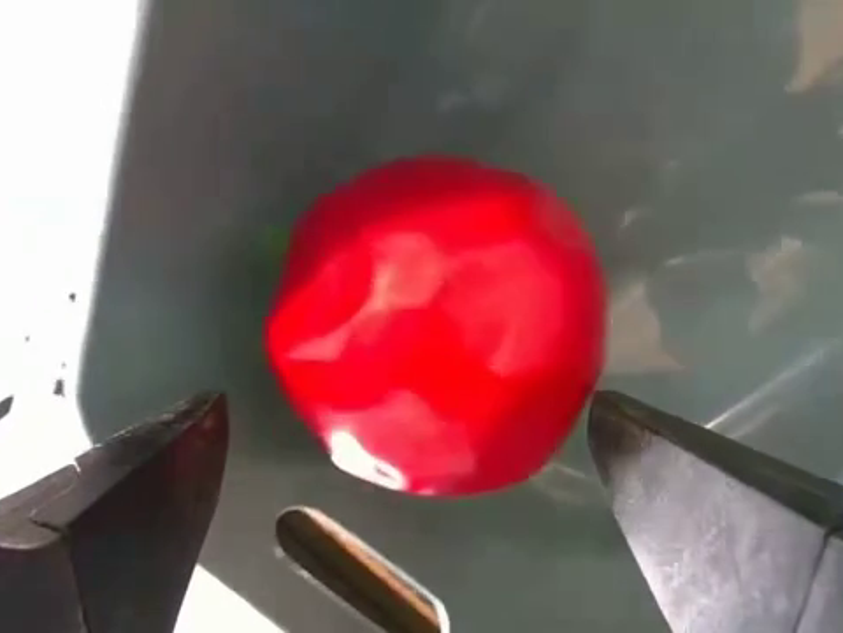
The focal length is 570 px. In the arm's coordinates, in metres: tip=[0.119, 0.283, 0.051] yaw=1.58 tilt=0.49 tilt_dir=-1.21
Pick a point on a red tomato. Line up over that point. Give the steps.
Red tomato: at (434, 373)
Spot straight below the gripper: (416, 420)
Offset right in the image ≈ 0.007 m
Offset up in the image ≈ 0.019 m
Image right, in the arm's axes = (cos(yaw), sin(yaw)) = (cos(1.58), sin(1.58)) = (-0.009, 1.000)
Image up, in the arm's axes = (-sin(yaw), cos(yaw)) = (-1.000, -0.009)
Move = offset right × image right + offset up × image up = 0.007 × (-0.009, 1.000) + 0.019 × (-1.000, -0.009) = (-0.019, 0.007) m
New position = tip + move = (0.119, 0.283) + (-0.019, 0.007) = (0.100, 0.290) m
Distance to move = √((-0.019)² + 0.007²) = 0.02025 m
Lined up before moving (within 0.02 m)? 0.02025 ≥ 0.02, so no
